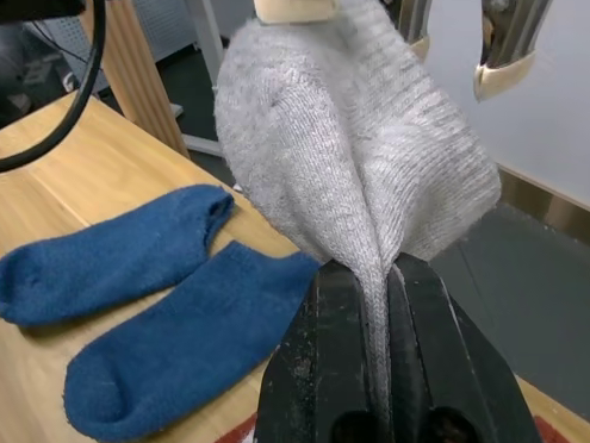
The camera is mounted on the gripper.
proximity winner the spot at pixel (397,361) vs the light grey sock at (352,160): The spot at pixel (397,361)
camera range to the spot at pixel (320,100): 10.2 centimeters
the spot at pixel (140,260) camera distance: 33.7 centimeters
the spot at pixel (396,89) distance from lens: 11.7 centimeters
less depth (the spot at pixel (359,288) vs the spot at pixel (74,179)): The spot at pixel (359,288)
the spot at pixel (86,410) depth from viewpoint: 25.4 centimeters
